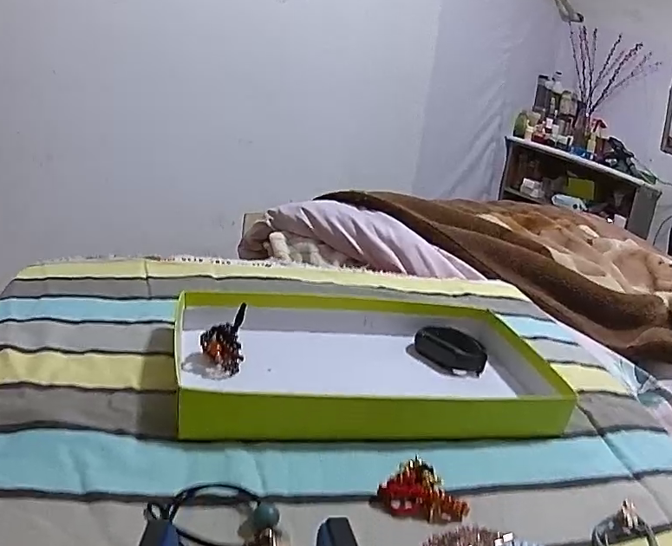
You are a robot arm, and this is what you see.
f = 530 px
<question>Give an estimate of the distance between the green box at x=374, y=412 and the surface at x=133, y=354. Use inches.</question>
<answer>7 inches.</answer>
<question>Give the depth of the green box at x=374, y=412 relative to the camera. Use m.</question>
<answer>0.31 meters.</answer>
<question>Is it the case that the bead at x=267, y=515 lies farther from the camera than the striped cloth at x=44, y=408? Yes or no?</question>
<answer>No.</answer>
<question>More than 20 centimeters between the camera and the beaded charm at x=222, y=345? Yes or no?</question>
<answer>Yes.</answer>
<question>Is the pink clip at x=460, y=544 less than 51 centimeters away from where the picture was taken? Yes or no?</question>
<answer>Yes.</answer>
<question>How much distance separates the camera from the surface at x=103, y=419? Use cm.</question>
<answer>29 centimeters.</answer>
